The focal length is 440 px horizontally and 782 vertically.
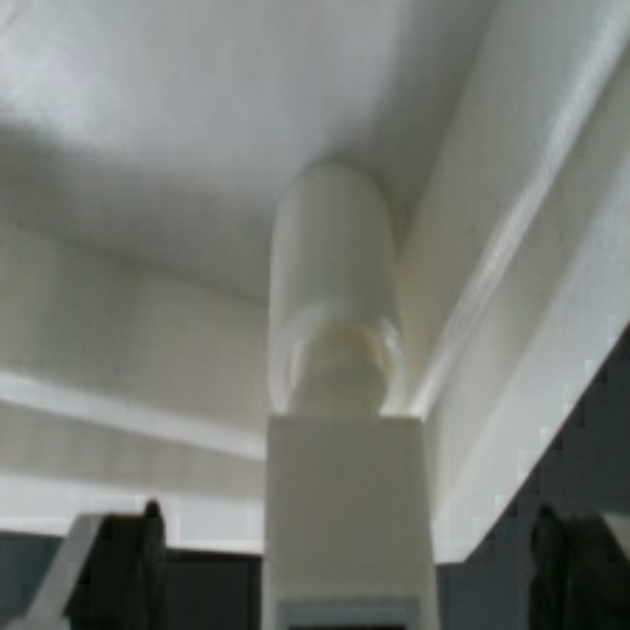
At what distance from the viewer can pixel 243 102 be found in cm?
10.3

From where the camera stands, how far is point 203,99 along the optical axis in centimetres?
10.2

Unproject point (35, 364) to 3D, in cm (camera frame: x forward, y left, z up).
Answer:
(10.8, 6.9, -0.7)

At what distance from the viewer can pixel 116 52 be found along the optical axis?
3.81 inches

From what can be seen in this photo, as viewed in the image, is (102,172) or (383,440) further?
(102,172)

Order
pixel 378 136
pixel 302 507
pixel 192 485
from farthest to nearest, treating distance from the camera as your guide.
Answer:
pixel 192 485 → pixel 378 136 → pixel 302 507

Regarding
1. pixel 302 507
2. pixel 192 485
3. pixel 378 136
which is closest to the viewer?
pixel 302 507

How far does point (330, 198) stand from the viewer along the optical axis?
108 millimetres

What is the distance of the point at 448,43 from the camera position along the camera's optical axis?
9.8 centimetres

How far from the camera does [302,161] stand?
0.363ft

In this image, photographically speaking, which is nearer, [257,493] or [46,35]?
[46,35]

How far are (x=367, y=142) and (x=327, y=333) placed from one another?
0.029 m

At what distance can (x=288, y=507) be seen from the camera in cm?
8.3

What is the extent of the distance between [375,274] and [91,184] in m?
0.072

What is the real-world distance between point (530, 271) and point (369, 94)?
0.042 m

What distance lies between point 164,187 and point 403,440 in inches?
2.73

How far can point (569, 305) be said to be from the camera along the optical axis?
0.317ft

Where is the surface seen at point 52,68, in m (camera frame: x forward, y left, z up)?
(0.098, 0.059, 0.030)

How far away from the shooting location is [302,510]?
0.082 metres

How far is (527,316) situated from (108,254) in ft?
0.354

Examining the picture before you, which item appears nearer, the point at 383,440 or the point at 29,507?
the point at 383,440

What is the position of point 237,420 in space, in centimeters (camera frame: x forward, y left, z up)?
(12.4, 2.3, -1.7)

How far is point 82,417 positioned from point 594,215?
12.0 centimetres
